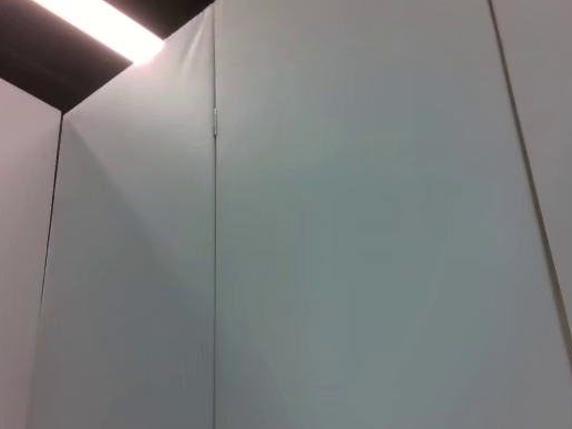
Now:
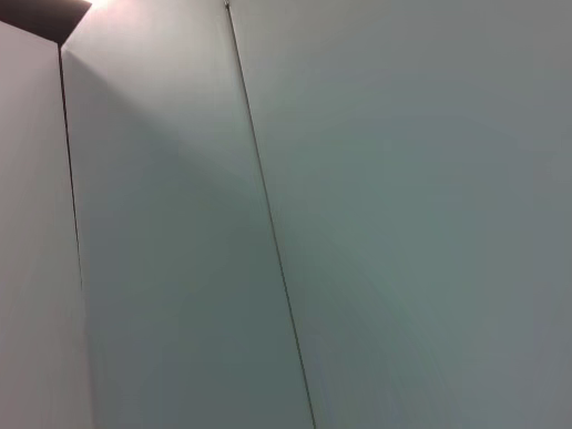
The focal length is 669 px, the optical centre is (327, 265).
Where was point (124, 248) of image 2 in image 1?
[87, 311]
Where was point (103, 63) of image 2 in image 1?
[100, 143]
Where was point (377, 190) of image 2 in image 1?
[304, 322]
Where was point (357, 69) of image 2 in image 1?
[306, 221]
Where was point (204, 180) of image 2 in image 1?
[168, 272]
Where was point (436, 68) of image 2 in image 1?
[363, 241]
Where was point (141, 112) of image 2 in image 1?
[125, 197]
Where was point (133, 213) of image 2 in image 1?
[101, 282]
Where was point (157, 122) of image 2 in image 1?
[138, 210]
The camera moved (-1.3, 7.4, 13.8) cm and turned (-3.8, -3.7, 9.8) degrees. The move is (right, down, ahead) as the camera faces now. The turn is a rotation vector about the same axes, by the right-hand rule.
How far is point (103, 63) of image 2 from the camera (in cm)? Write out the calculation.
Match in image 1: (100, 143)
Lens distortion: small
With the camera's turn undone = (100, 143) rotated by (3.8, 3.7, -9.8) degrees = (124, 136)
Disparity in y = 136 − 63 = 73 px
Pixels from centre = 136 − 265 = -129 px
Depth = (focal length × move down − pixels from centre × move ahead) / disparity = (669 × 7.4 − (-129) × 13.8) / 73 = (4950.6 − (-1780.2)) / 73 = 6730.8 / 73 = 92.2 cm
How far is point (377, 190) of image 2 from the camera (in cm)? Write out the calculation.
Match in image 1: (304, 322)
Lens distortion: small
With the camera's turn undone = (304, 322) rotated by (3.8, 3.7, -9.8) degrees = (353, 277)
Disparity in y = 277 − 190 = 87 px
Pixels from centre = 277 − 265 = 12 px
Depth = (focal length × move down − pixels from centre × move ahead) / disparity = (669 × 7.4 − 12 × 13.8) / 87 = (4950.6 − 165.6) / 87 = 4785 / 87 = 55.0 cm
